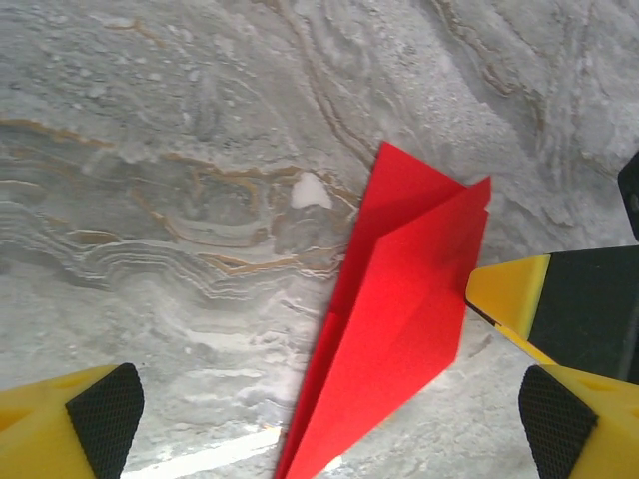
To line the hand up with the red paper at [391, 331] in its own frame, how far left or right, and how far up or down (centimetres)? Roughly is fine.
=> 3 cm right, 6 cm down.
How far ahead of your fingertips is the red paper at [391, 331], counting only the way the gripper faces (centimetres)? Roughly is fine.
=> 10 cm.
